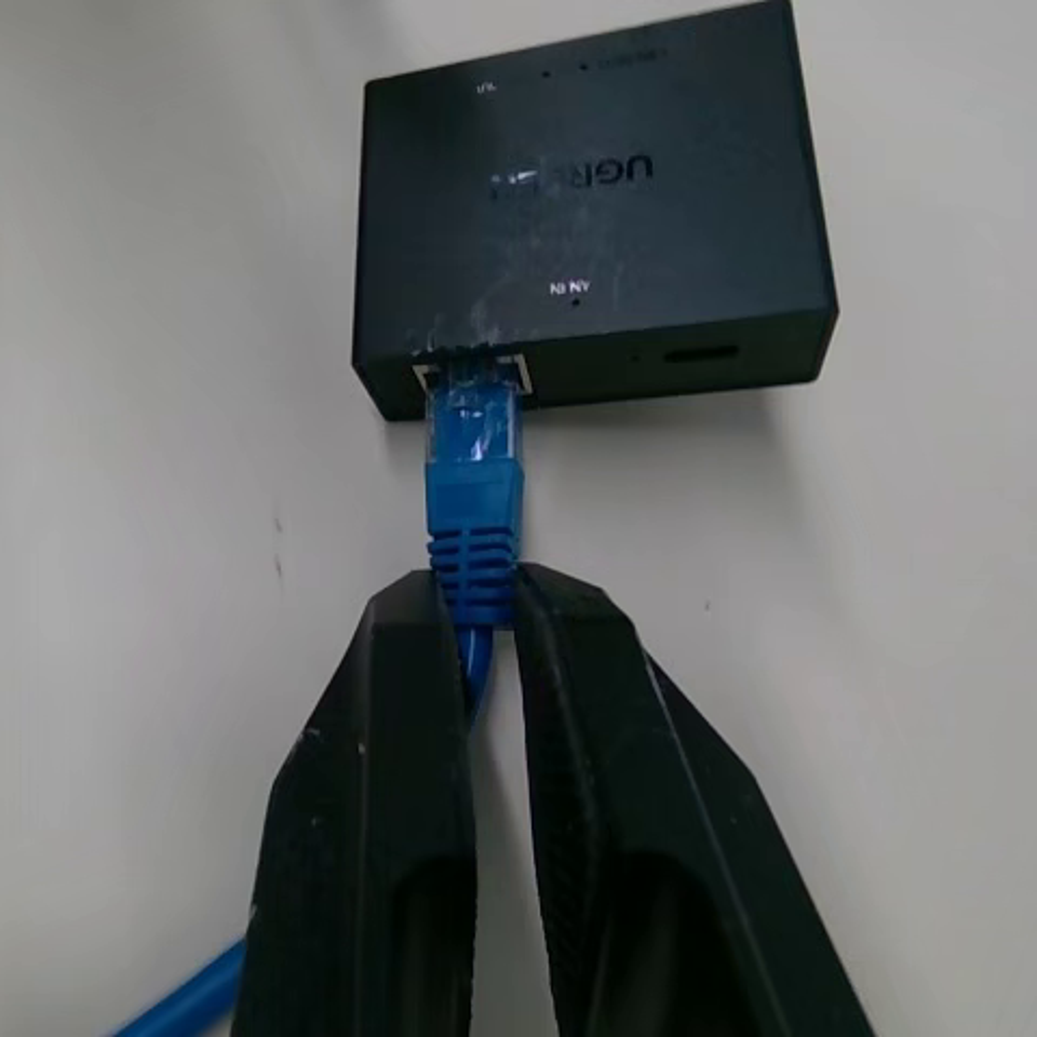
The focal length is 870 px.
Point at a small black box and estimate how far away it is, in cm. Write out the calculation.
Position in the image: (595, 208)
Endpoints: (356, 252), (820, 186)
Apparent size = √((820 - 356)² + (252 - 186)²) = 469 px
Actual size ≈ 5.2 cm
Depth = focal length × actual size / apparent size = 870 × 5.2 / 469 = 9.6 cm
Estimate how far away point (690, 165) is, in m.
0.094
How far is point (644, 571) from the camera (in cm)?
10.5
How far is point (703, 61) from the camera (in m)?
0.098
